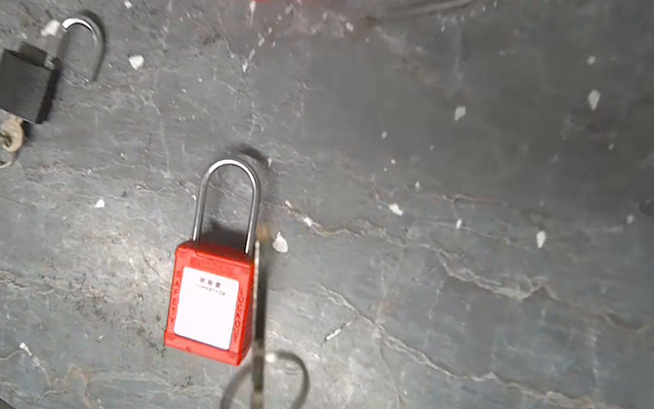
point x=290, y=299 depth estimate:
24.3 cm
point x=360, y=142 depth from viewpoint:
23.2 cm
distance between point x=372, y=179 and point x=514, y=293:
7.4 cm
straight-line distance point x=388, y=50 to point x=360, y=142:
4.0 cm
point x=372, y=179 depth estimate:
23.3 cm
